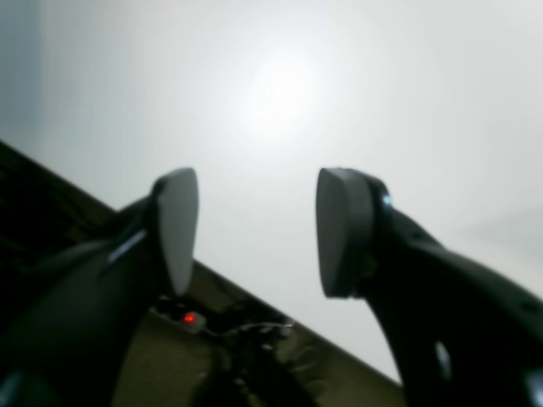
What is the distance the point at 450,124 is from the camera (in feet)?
0.789

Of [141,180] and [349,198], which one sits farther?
[141,180]

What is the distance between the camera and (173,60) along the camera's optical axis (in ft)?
0.643

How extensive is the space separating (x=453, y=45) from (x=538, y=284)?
7.79 inches

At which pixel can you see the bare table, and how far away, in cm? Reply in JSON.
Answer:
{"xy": [289, 103], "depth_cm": 21.1}

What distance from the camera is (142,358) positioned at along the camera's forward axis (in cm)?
78.0

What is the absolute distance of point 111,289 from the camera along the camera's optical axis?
0.069 m

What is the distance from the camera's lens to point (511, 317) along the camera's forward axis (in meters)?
0.051

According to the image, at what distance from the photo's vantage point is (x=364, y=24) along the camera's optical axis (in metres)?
0.235

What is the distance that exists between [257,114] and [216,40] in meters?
0.057

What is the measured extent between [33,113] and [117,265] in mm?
157

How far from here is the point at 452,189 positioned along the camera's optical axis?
0.761 ft

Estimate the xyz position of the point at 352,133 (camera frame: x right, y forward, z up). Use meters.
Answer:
(0.056, 0.219, 0.049)

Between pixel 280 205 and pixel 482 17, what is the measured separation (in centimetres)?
24.2

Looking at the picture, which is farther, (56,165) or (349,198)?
(56,165)

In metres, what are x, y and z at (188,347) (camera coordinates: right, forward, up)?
(-0.223, 0.812, -0.387)

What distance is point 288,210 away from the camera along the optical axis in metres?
0.199
